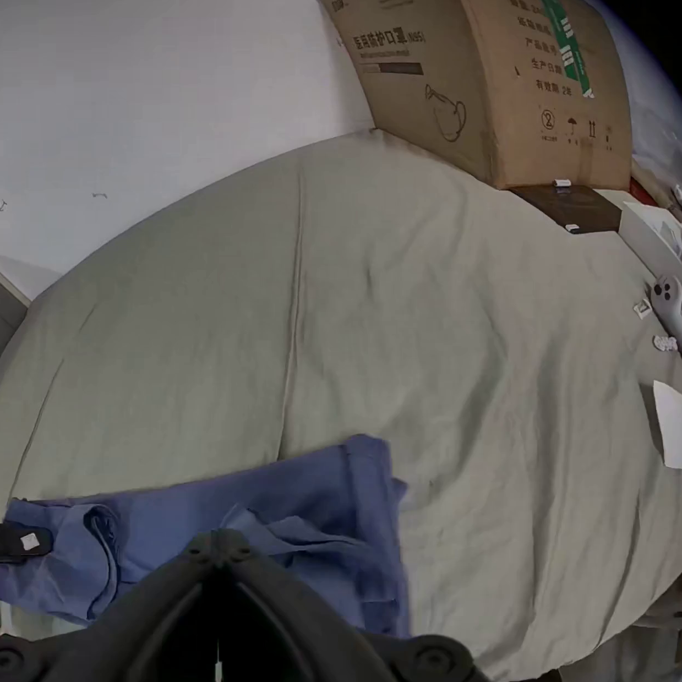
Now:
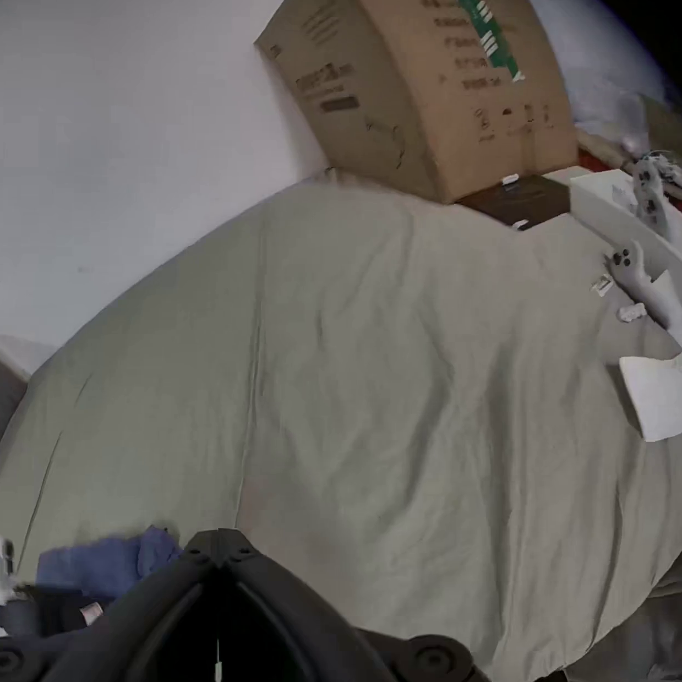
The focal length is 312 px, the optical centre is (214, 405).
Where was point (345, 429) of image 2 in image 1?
[397, 385]
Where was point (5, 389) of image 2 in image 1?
[3, 314]
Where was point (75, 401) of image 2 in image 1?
[80, 328]
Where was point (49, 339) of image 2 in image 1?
[54, 265]
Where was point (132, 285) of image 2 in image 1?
[150, 216]
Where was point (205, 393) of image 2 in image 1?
[236, 327]
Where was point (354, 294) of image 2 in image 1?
[406, 251]
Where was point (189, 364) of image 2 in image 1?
[216, 296]
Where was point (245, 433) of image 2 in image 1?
[283, 374]
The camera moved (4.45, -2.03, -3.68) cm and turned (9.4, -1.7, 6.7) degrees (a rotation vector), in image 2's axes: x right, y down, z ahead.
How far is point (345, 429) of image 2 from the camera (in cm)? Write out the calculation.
Same point in image 1: (397, 385)
Lens distortion: too large to triangulate
Depth ≈ 28.2 cm
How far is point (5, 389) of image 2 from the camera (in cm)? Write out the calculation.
Same point in image 1: (3, 314)
Lens distortion: too large to triangulate
Depth ≈ 114.7 cm
